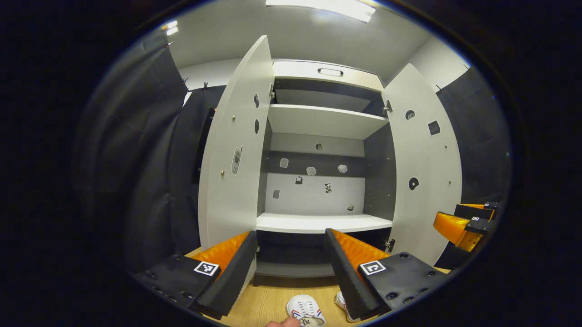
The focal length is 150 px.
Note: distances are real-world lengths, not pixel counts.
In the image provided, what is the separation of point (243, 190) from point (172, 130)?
879 millimetres

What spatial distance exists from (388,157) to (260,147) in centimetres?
46.3

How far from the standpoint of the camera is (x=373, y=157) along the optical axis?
0.582m

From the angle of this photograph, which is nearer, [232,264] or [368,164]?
[232,264]

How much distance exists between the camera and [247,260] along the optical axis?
105mm

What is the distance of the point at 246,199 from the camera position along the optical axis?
0.953 ft

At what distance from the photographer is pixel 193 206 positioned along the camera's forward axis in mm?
821

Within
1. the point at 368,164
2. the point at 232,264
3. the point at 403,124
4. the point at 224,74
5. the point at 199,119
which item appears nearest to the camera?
the point at 232,264

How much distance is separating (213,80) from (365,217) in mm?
1656

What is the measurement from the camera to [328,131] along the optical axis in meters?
0.648

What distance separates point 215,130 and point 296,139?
1.832 feet

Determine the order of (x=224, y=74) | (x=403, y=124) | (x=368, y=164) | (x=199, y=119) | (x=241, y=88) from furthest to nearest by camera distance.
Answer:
(x=224, y=74) > (x=199, y=119) > (x=368, y=164) > (x=403, y=124) > (x=241, y=88)

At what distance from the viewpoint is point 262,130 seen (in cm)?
39.4

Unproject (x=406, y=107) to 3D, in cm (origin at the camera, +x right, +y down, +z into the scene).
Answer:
(38.0, -21.9, 32.3)

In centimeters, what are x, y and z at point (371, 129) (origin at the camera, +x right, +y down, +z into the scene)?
(36.2, -18.5, 55.3)

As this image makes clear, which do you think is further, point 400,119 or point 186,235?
point 186,235

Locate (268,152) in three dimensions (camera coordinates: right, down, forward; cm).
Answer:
(-9.6, -7.1, 65.8)

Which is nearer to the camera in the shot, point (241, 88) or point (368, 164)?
point (241, 88)

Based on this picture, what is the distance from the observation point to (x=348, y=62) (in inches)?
62.26

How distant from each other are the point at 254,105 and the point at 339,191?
0.572 metres

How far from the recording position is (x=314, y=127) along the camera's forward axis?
0.629 m

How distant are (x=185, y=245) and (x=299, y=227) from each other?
940 mm

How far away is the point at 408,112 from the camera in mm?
320
